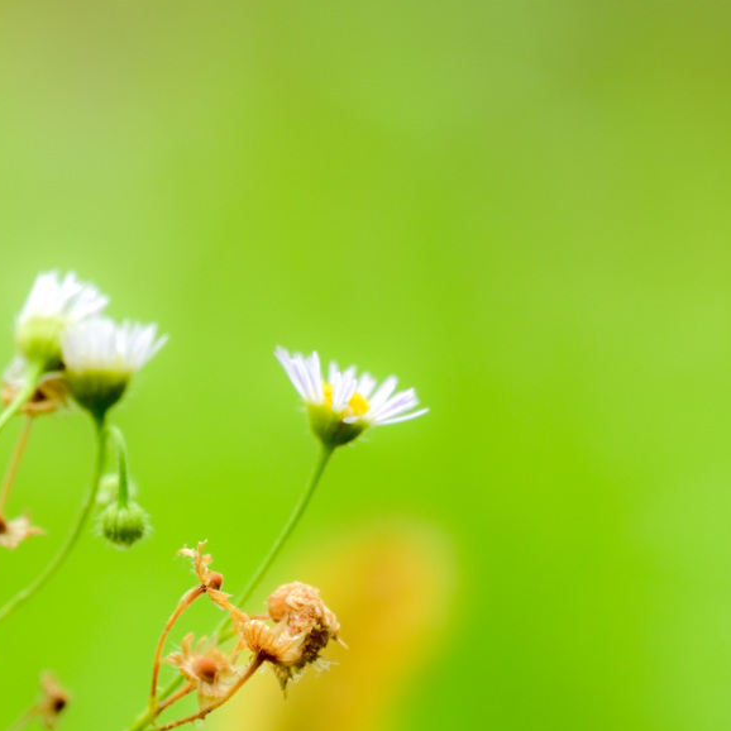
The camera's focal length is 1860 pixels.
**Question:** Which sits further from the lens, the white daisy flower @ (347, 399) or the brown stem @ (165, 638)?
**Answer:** That's the white daisy flower.

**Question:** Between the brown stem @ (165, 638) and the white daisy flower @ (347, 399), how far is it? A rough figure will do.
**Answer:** Around 4 centimetres, point to point.

